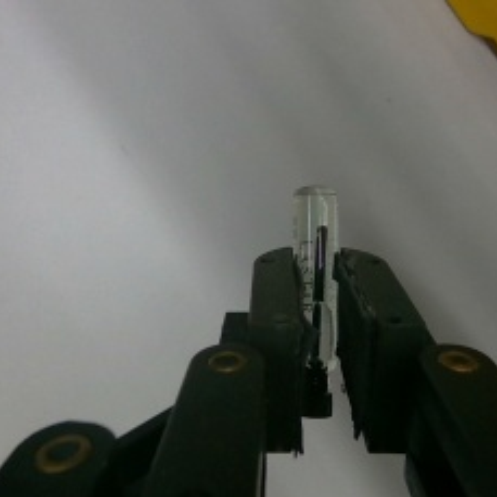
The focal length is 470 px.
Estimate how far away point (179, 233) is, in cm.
16.9
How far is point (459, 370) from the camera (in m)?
0.069
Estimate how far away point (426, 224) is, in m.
0.174
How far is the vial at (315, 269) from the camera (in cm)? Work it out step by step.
Actual span ≈ 3.3 cm
Edges: (315, 187), (315, 365)
Span in pixels = 365 − 187 = 178 px
Depth = focal length × actual span / span in pixels = 470 × 3.3 / 178 = 8.7 cm
